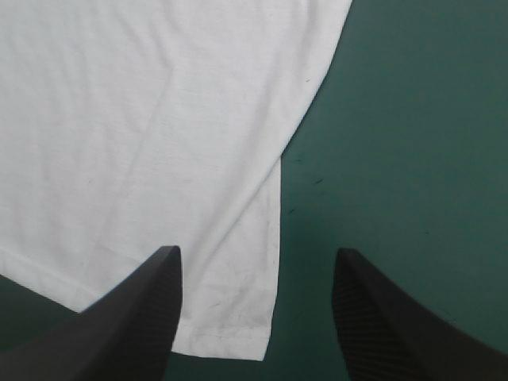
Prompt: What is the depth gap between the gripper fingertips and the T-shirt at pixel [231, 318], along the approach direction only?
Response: I'd say 5.5 in.

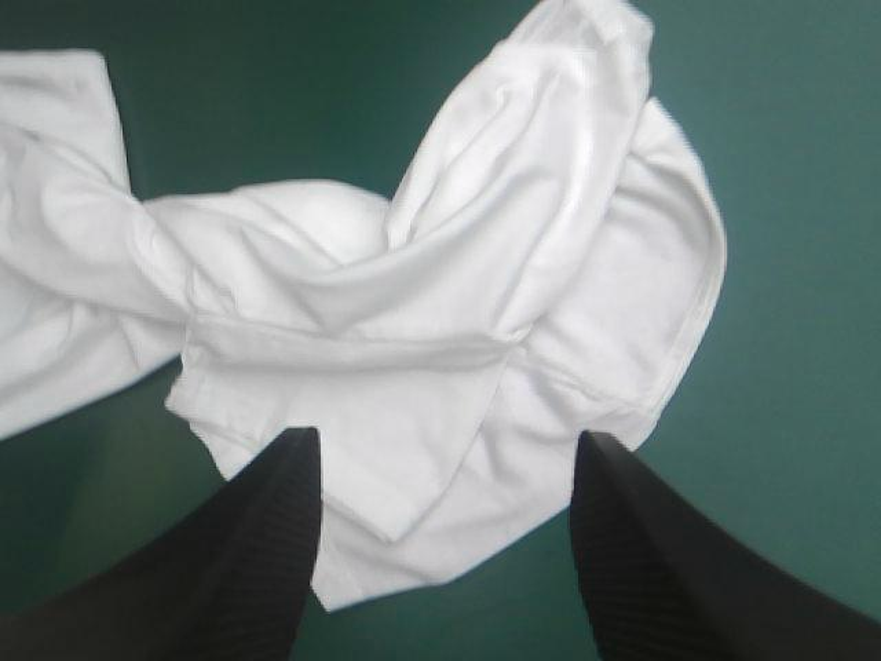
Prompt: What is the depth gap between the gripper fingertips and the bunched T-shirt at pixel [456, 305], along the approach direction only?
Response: I'd say 10.0 in.

